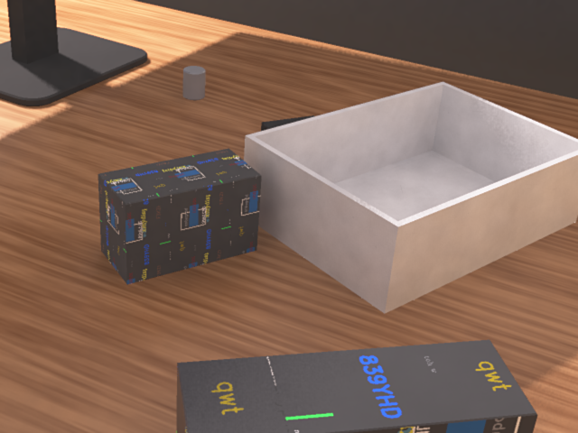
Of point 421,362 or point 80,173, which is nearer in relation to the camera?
point 421,362

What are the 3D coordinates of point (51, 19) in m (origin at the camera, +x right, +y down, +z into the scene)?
(-0.294, -0.244, 1.073)

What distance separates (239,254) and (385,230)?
0.144 meters

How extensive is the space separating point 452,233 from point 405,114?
226 mm

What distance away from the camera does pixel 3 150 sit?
877 millimetres

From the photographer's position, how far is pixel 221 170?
712 millimetres

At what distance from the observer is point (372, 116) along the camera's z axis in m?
0.854

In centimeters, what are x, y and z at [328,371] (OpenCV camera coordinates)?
(2.3, 9.0, 50.3)

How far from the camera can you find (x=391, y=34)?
1352 mm

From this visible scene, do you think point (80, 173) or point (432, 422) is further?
point (80, 173)

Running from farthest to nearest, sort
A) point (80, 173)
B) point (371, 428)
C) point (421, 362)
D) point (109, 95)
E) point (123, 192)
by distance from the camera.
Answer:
point (109, 95), point (80, 173), point (123, 192), point (421, 362), point (371, 428)

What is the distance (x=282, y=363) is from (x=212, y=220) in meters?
0.223

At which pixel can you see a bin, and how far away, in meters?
[407, 179], 0.880 meters

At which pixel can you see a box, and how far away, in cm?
(178,214), 68.3 cm

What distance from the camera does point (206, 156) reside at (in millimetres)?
732

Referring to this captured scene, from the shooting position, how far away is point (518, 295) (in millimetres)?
716

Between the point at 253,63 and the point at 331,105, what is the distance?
0.530 feet

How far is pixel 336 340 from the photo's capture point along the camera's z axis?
0.646 metres

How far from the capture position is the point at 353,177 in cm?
87.5
